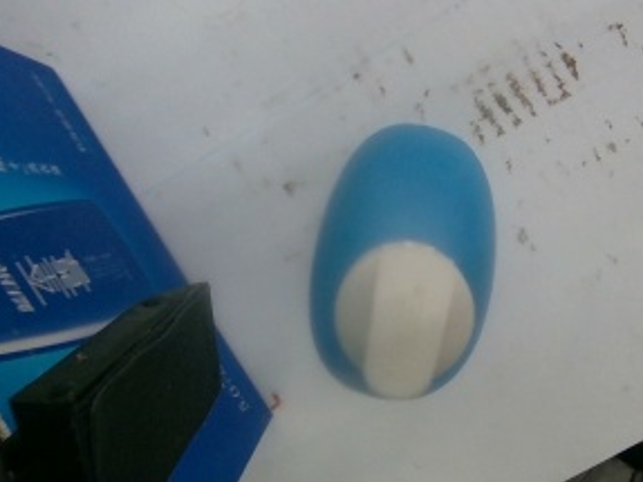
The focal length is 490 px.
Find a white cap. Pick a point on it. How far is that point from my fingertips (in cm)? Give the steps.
Where the fingertips would meet: pixel (431, 301), depth ≈ 11.4 cm
White cap: pixel (404, 297), depth ≈ 10.6 cm
Ahead = object depth − fingertip depth = 10.6 − 11.4 = -0.8 cm
Right of the fingertips ≈ -0.6 cm
Down from the fingertips ≈ -0.1 cm
Straight-line distance = √(ahead² + right² + down²) = √((-0.8)² + (-0.6)² + (-0.1)²) = 1.0 cm
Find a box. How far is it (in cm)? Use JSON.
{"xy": [41, 254], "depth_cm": 19.1}
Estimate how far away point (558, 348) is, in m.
0.31
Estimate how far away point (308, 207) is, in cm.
29.4
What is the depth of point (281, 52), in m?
0.28
